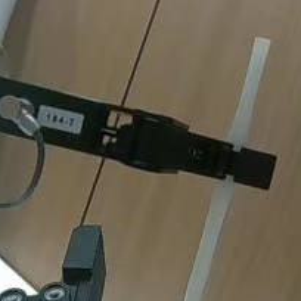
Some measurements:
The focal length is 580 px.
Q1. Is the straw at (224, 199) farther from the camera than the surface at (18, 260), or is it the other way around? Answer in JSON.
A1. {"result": "surface at (18, 260)"}

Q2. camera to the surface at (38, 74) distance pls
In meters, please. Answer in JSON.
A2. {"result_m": 1.145}

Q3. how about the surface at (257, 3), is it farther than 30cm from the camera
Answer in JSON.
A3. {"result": true}

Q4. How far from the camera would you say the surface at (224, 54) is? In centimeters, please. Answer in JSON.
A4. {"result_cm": 74.6}

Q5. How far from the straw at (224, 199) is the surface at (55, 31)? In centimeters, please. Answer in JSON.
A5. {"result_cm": 87.8}

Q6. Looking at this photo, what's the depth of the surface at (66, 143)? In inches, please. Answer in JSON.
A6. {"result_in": 10.9}

